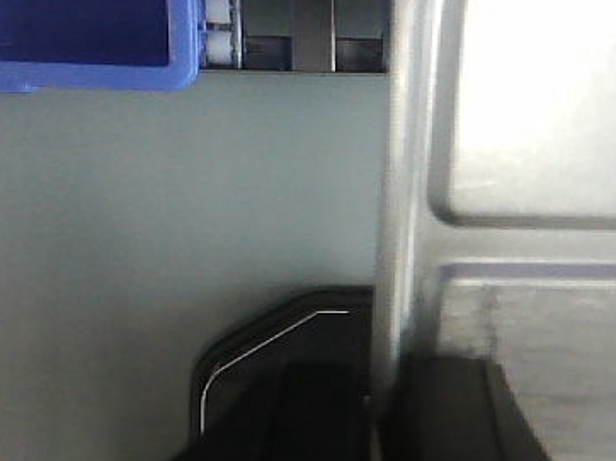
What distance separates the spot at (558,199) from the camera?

Its depth is about 121 millimeters.

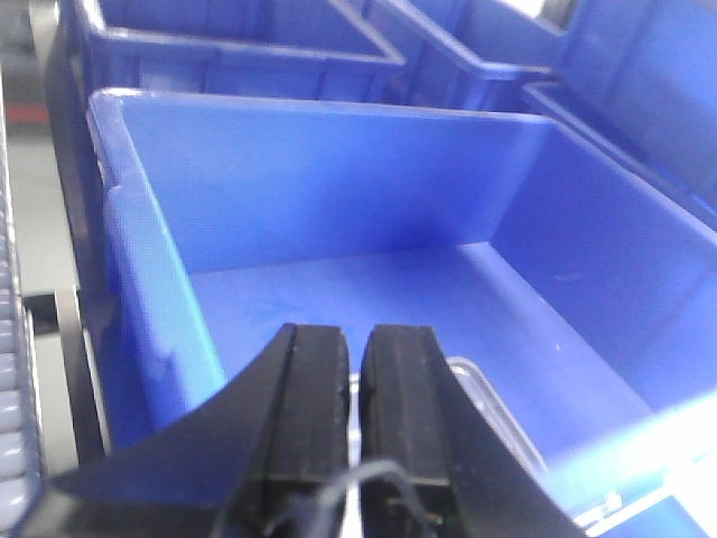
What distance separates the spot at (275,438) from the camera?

Its depth is about 81 millimeters.

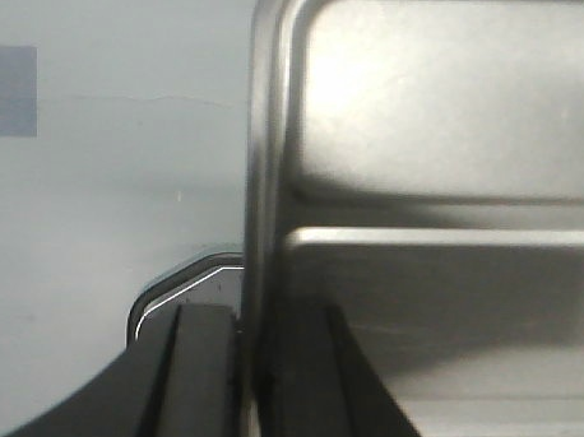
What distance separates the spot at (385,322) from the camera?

Its depth is about 139 millimeters.

